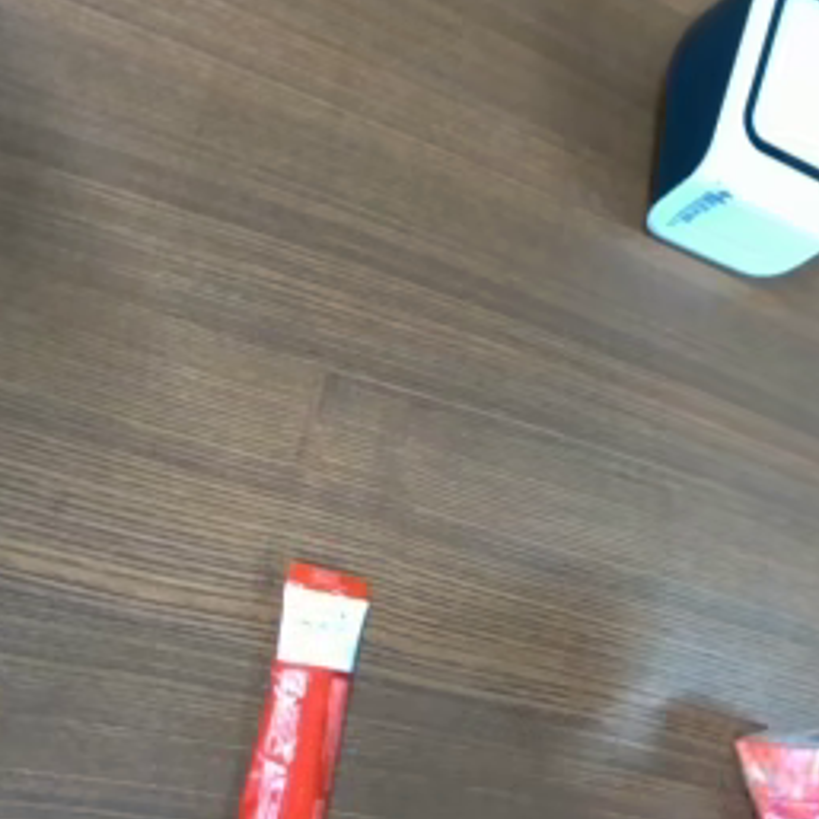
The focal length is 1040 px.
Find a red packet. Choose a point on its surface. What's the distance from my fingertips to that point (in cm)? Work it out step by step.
Where the fingertips would meet: at (453, 659), depth ≈ 9.5 cm
Red packet: at (288, 785), depth ≈ 34.3 cm
Ahead = object depth − fingertip depth = 34.3 − 9.5 = 24.8 cm
Right of the fingertips ≈ -5.8 cm
Down from the fingertips ≈ 13.0 cm
Total distance = √(ahead² + right² + down²) = √(24.8² + (-5.8)² + 13.0²) = 28.6 cm
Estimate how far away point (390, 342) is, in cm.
41.2
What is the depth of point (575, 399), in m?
0.45
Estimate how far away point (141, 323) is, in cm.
36.5
